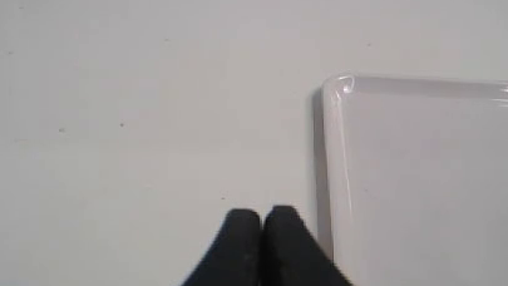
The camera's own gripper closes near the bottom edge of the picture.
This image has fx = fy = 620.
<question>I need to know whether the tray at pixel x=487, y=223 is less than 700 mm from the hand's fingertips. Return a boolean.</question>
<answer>true</answer>
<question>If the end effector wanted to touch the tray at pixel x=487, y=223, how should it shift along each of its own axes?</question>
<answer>right: 140 mm / down: 127 mm / forward: 233 mm</answer>
